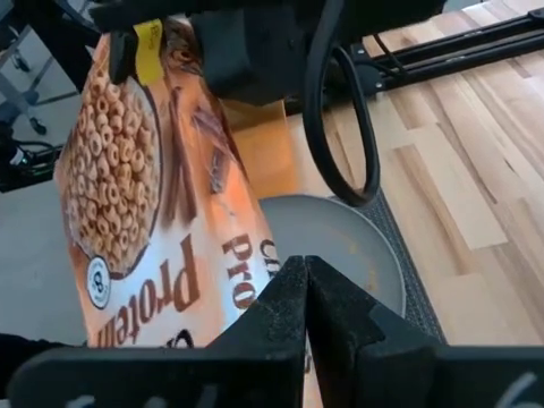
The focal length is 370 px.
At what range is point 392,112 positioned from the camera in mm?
558

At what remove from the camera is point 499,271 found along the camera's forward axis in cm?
37.3

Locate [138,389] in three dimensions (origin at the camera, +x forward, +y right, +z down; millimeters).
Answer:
(36, -13, 18)

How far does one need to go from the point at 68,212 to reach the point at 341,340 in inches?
11.66

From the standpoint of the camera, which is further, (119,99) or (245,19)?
(119,99)

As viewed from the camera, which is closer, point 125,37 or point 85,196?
point 125,37

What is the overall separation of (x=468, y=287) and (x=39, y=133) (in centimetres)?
288.9

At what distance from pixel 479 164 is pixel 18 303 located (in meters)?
1.852

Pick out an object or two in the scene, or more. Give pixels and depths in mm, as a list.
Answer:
- cereal bag (141, 204): 214 mm
- grey plate (349, 243): 431 mm

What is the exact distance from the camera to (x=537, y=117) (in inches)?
19.07

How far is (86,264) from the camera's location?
0.892ft

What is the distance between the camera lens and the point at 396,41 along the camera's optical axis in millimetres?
670

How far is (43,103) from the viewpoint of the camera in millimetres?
2816

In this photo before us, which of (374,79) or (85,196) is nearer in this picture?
(85,196)

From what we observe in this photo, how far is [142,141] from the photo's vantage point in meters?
0.209

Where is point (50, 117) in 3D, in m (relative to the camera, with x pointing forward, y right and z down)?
(2.646, -1.606, -0.628)

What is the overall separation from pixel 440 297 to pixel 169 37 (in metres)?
0.340

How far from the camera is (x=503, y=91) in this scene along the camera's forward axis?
0.529 m
